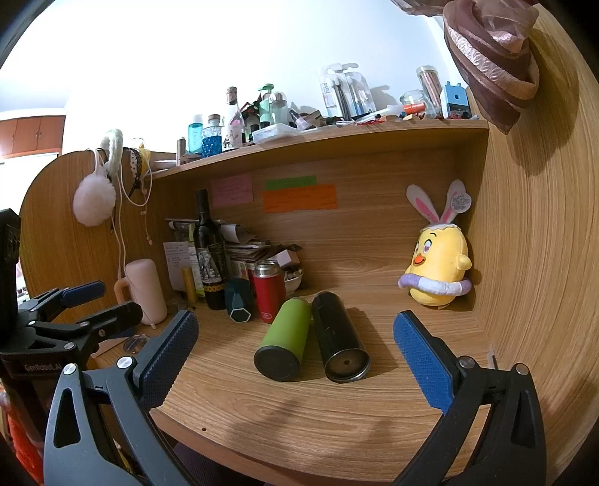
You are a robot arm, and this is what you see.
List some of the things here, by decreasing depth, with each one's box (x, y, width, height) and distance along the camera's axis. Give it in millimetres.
1. orange paper note: [262, 184, 76, 29]; 591 mm
2. blue glass bottle: [188, 114, 15, 40]; 544 mm
3. dark wine bottle: [194, 190, 33, 120]; 517 mm
4. blue glass bottle: [201, 114, 21, 43]; 453 mm
5. red thermos: [253, 261, 33, 63]; 443 mm
6. yellow plush toy: [398, 180, 74, 128]; 384 mm
7. small blue box: [441, 81, 30, 37]; 286 mm
8. green tumbler: [254, 298, 57, 83]; 286 mm
9. black tumbler: [311, 291, 60, 92]; 280 mm

